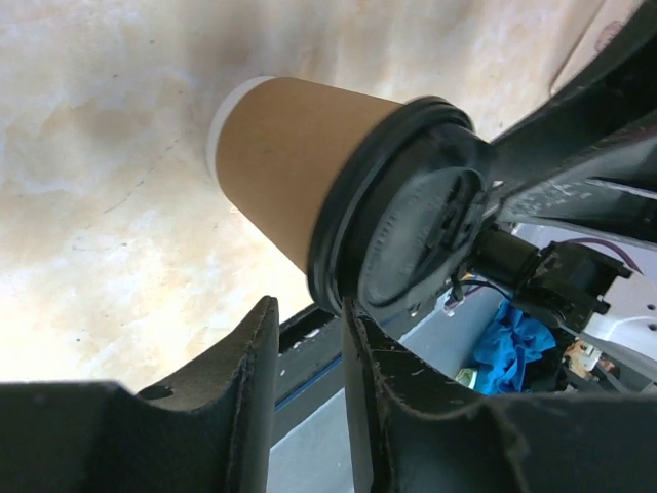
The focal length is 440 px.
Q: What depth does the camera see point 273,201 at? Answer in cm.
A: roughly 16.1 centimetres
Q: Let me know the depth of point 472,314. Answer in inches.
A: roughly 28.7 inches
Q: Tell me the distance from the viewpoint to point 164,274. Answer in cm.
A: roughly 21.6 centimetres
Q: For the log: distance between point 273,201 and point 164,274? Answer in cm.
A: roughly 8.8 centimetres
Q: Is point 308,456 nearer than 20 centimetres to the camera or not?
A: no
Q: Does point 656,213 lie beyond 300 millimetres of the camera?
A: no
